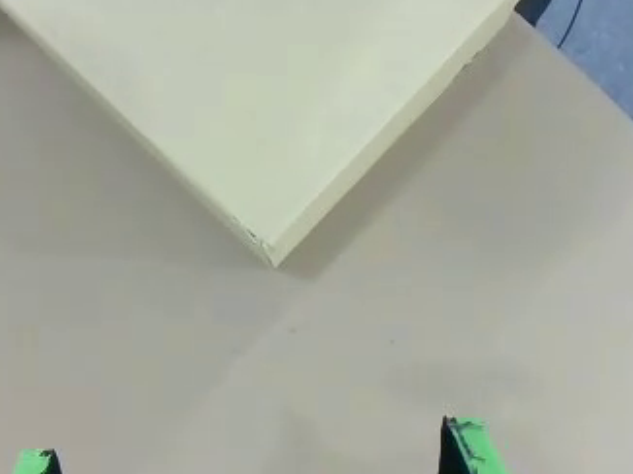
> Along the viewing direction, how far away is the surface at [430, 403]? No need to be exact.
Seen from the camera, the surface at [430, 403] lies at a depth of 43 cm.
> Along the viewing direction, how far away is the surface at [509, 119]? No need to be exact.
Seen from the camera, the surface at [509, 119] lies at a depth of 45 cm.
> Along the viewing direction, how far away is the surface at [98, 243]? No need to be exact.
Seen from the camera, the surface at [98, 243] lies at a depth of 44 cm.
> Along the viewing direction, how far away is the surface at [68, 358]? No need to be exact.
Seen from the camera, the surface at [68, 358] lies at a depth of 43 cm.
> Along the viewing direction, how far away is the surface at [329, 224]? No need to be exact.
Seen from the camera, the surface at [329, 224] lies at a depth of 44 cm.
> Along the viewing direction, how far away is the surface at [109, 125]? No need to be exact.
Seen from the camera, the surface at [109, 125] lies at a depth of 45 cm.
